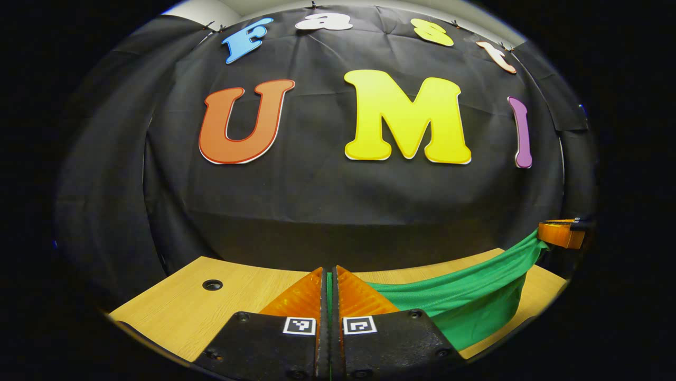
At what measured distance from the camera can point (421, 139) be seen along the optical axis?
357 mm

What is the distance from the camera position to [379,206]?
37.3cm

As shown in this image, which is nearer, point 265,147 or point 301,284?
point 301,284

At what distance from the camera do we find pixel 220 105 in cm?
34.9

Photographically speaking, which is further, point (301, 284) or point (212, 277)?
point (212, 277)

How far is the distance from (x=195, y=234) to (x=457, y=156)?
79.6cm

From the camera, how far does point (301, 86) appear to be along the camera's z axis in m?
0.368

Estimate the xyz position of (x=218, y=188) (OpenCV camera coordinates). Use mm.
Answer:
(-310, -14, 364)

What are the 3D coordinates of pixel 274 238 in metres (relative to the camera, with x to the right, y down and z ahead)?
(-0.157, 0.128, 0.385)

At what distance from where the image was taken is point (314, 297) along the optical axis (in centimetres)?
8.5

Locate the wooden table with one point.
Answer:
[174,311]

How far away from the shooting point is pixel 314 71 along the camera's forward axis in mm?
363

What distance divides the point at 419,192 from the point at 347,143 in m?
0.213

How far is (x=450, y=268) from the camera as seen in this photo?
0.377 metres

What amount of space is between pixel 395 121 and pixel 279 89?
1.077ft

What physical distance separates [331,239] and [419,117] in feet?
1.329

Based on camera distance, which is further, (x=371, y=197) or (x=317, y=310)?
(x=371, y=197)

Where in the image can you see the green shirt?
(465, 286)

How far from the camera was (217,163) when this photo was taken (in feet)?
1.184
